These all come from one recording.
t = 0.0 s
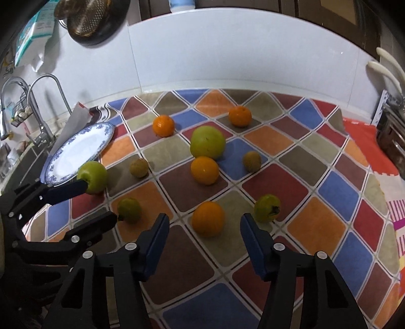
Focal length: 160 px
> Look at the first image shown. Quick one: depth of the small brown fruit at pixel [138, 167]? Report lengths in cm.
20 cm.
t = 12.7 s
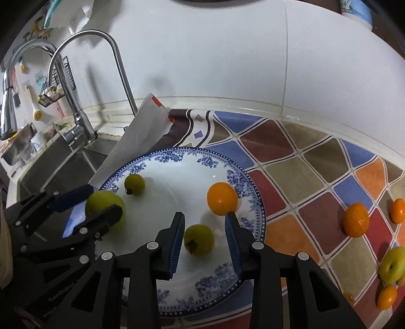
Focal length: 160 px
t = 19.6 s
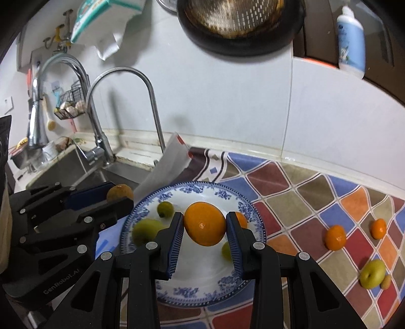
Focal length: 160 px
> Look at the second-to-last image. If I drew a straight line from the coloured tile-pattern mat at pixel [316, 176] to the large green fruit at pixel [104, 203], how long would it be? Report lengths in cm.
27 cm.
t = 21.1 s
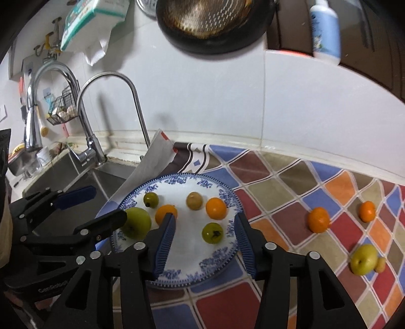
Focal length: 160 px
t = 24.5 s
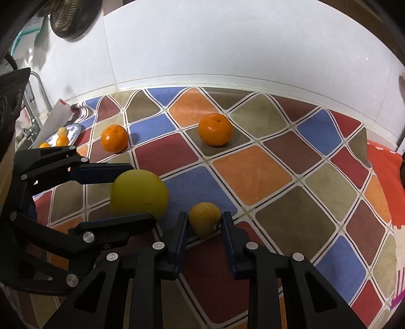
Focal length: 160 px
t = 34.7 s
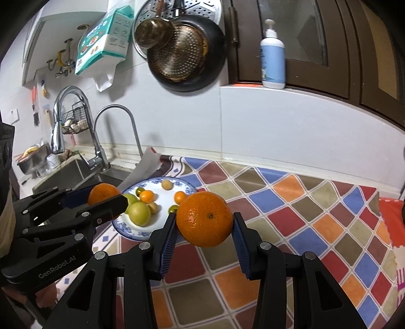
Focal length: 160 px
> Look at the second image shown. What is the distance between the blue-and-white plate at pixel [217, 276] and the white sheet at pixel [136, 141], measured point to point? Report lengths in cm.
22 cm.
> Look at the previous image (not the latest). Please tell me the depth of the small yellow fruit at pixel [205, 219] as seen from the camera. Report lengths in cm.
11 cm.
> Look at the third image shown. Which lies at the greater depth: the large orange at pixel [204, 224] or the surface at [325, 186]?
The surface at [325, 186].
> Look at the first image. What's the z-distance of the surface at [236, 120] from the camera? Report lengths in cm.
27 cm.
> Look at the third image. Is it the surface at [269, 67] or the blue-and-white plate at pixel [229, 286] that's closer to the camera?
The blue-and-white plate at pixel [229, 286].
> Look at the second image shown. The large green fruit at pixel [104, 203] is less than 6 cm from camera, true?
No.
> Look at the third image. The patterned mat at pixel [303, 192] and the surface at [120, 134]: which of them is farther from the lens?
The surface at [120, 134].
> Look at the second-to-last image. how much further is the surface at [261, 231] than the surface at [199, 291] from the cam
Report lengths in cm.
3 cm.
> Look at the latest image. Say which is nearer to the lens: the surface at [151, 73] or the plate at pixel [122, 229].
The plate at pixel [122, 229].
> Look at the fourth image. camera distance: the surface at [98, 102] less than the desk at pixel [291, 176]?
No.
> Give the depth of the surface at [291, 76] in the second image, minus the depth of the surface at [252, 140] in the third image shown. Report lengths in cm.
-14 cm.
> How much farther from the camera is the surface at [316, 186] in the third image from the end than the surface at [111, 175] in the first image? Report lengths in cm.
4 cm.
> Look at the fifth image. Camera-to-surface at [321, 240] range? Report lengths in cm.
11 cm.
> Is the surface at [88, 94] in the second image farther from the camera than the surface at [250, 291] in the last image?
Yes.
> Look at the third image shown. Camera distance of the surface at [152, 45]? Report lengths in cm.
26 cm.
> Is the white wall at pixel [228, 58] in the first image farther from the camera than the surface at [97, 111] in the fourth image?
No.
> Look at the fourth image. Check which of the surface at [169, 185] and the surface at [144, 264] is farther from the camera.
The surface at [169, 185].
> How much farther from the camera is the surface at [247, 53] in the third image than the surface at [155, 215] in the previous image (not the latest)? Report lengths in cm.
8 cm.
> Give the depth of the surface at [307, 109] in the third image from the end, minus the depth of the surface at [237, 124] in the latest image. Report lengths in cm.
-15 cm.
